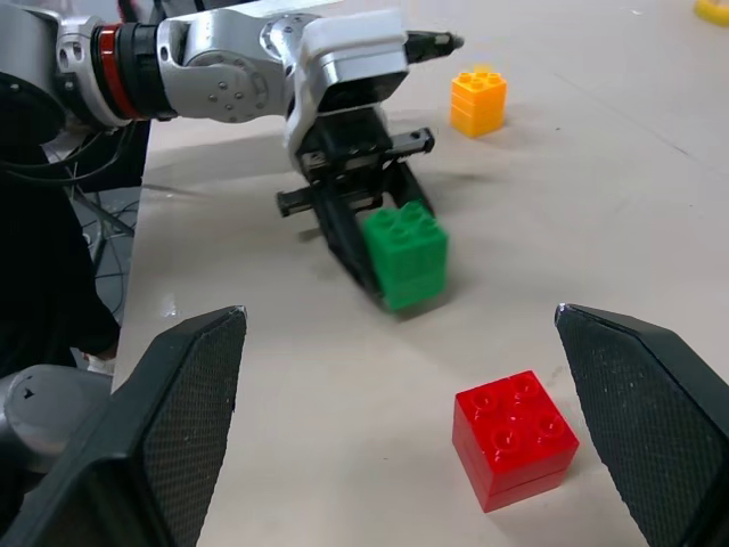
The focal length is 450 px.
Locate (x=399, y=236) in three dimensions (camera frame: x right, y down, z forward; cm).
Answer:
(1.9, -1.7, 20.9)

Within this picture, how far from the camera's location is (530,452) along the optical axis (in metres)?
0.15

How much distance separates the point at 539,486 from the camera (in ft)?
0.54

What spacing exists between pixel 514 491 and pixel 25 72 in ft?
1.05

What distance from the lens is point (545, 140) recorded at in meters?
0.34

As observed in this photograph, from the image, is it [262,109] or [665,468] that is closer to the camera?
[665,468]

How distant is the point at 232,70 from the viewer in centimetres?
26.1

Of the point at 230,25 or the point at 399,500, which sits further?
the point at 230,25

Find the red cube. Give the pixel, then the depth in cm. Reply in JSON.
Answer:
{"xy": [513, 435], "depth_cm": 15.5}

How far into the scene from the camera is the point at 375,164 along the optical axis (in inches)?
10.09

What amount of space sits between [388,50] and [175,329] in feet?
0.54

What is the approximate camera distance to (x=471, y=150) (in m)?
0.34

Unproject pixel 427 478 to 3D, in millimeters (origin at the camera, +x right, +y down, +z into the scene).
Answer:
(28, 83, 181)

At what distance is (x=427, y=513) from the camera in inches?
6.78

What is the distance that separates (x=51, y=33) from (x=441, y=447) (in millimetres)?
316

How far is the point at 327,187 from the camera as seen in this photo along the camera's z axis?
0.25 meters

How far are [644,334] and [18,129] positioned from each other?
1.086 ft

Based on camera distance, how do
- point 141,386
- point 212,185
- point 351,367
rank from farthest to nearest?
point 212,185, point 351,367, point 141,386
